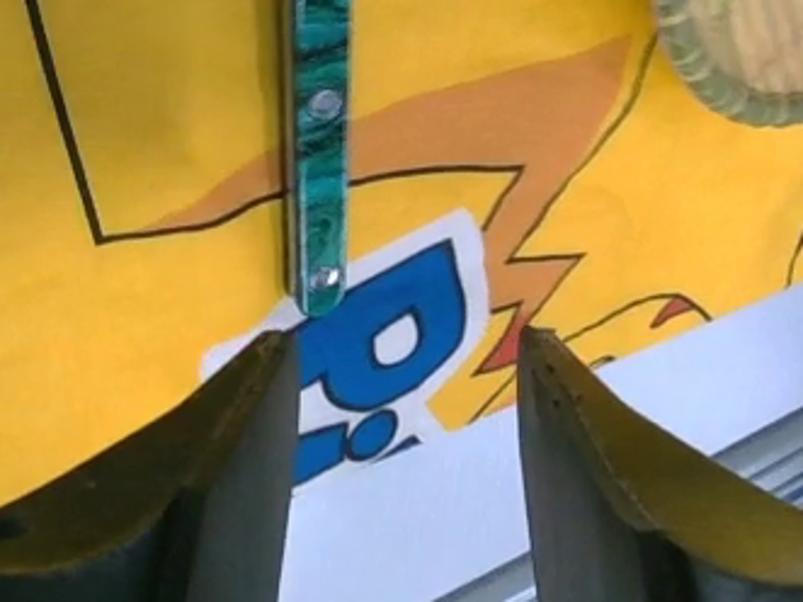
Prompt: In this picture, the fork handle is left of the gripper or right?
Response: left

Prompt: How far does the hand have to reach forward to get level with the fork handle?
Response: approx. 5.4 cm

